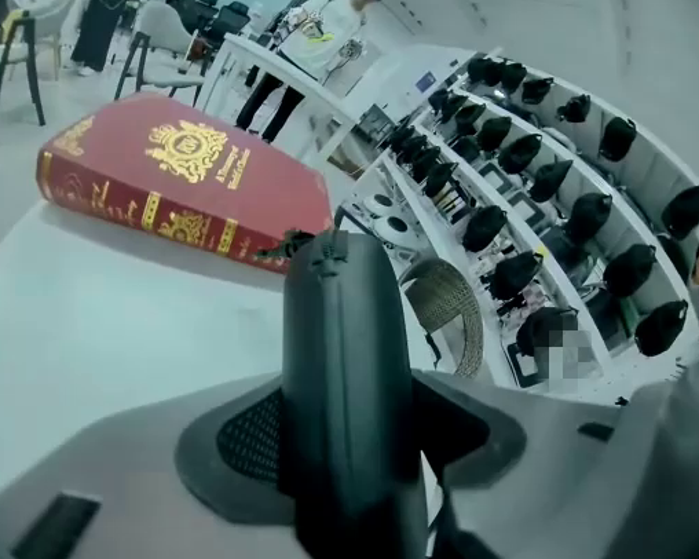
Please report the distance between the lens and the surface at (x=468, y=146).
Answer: Close to 46.4 in.
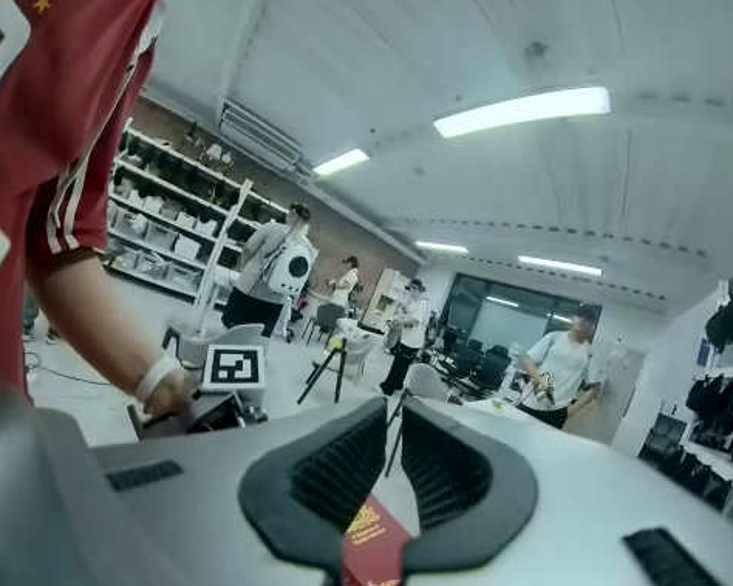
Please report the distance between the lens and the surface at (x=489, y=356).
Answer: Close to 153.1 in.
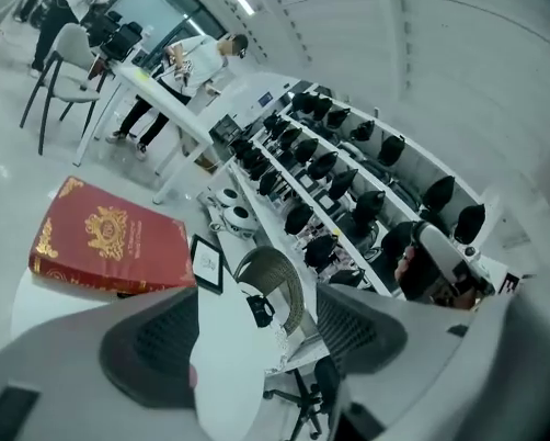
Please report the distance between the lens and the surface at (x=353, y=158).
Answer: Close to 55.0 in.
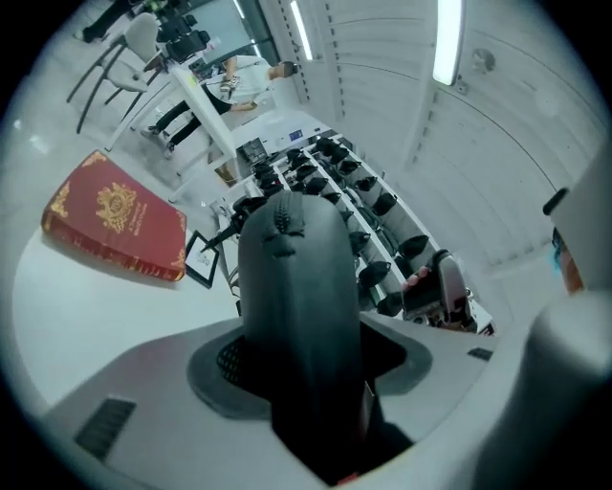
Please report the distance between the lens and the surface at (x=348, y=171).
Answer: Close to 54.8 in.
